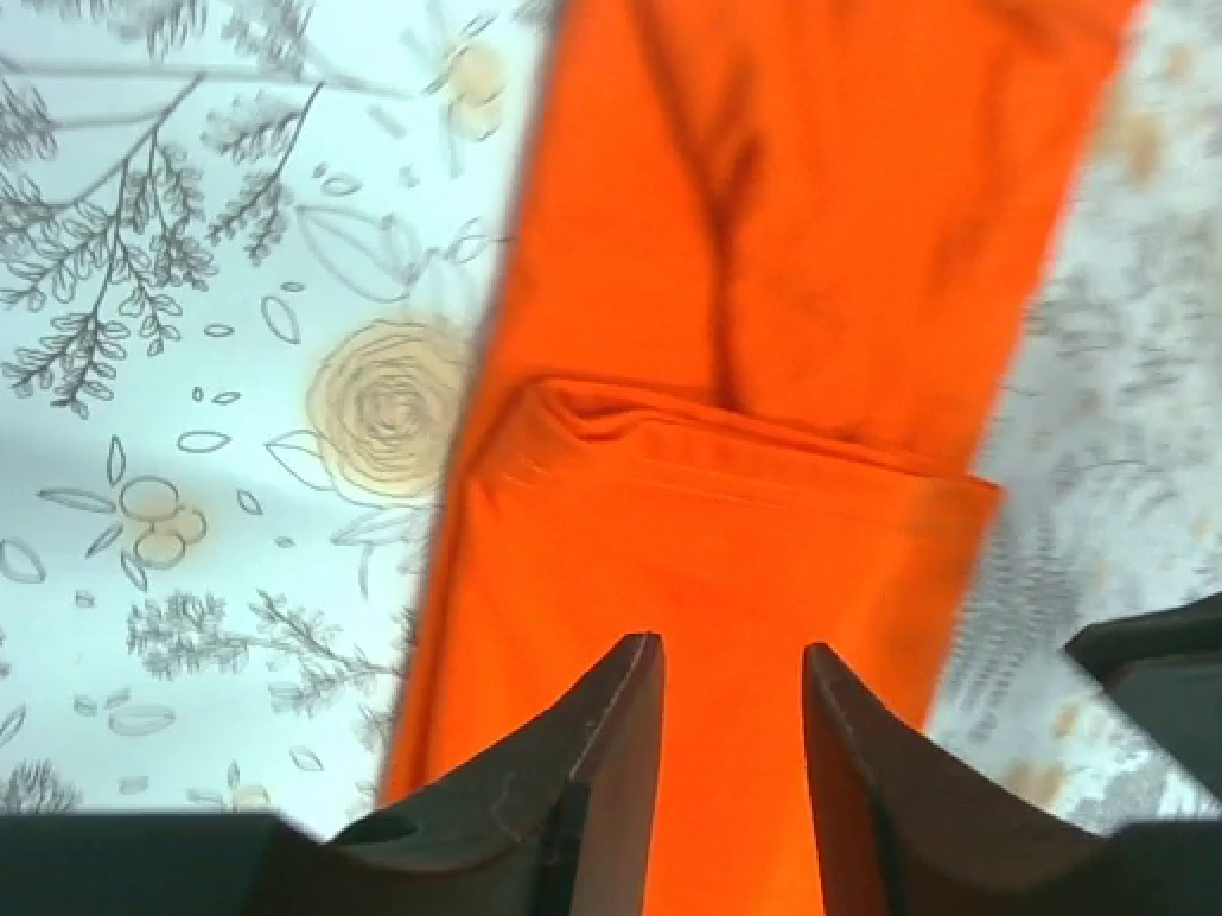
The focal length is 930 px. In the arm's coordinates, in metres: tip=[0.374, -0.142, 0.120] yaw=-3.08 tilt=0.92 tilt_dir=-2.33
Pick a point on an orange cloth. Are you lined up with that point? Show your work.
Orange cloth: at (803, 172)
Going straight down, the gripper lands at: (466, 543)
Gap right in the picture ≈ 0.092 m
Gap up in the picture ≈ 0.082 m
Picture right, in the arm's axes = (cos(yaw), sin(yaw)) = (cos(-3.08), sin(-3.08)) = (-0.998, -0.062)
Picture up, in the arm's axes = (-sin(yaw), cos(yaw)) = (0.062, -0.998)
Move = gap right × picture right + gap up × picture up = 0.092 × (-0.998, -0.062) + 0.082 × (0.062, -0.998) = (-0.087, -0.088) m
Goal = tip + move = (0.374, -0.142) + (-0.087, -0.088) = (0.287, -0.230) m
Length of the move = √((-0.087)² + (-0.088)²) = 0.124 m
Lined up (within 0.02 m)? 0.124 ≥ 0.02, so no
